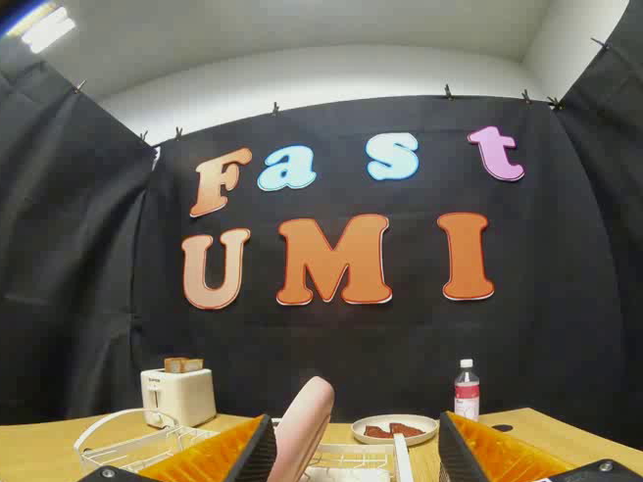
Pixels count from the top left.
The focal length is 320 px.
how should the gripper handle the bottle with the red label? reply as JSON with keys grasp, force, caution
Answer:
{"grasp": "close the fingers around the middle of the body from the side", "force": "light to moderate, so the plastic isn't crushed", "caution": "keep it upright and don't knock it over on approach"}
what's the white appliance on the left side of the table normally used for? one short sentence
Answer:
It's a toaster, used for browning slices of bread.
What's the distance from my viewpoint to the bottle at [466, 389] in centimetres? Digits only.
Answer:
57.7
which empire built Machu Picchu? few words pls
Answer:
The Inca Empire
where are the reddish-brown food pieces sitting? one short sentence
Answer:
They're on the light-coloured plate on the table.
